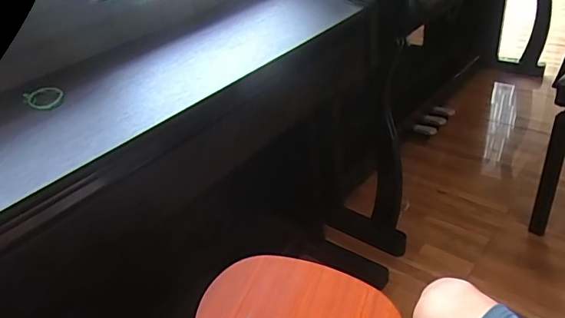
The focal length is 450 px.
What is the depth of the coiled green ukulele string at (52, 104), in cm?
57.0
